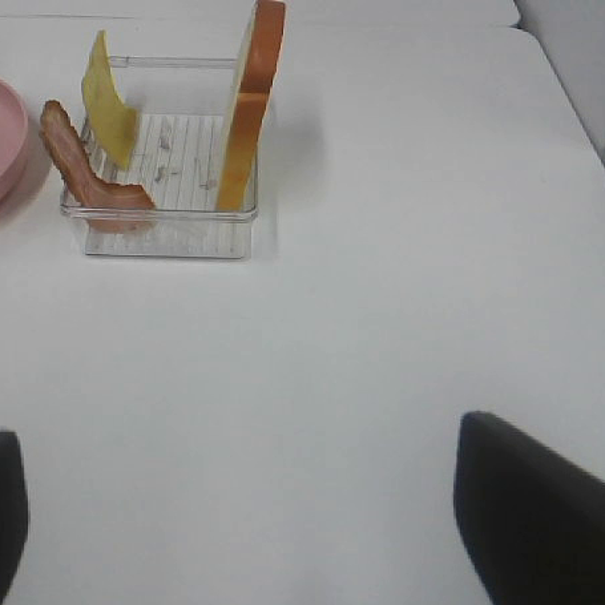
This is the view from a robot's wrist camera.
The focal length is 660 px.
- lateral offset of the bacon from the gripper fingers, in centimeters?
- Roughly 8.8 centimeters left for the bacon.
- Still short of the bacon after the jaws advance 10 centimeters straight ahead? Yes or no?
- Yes
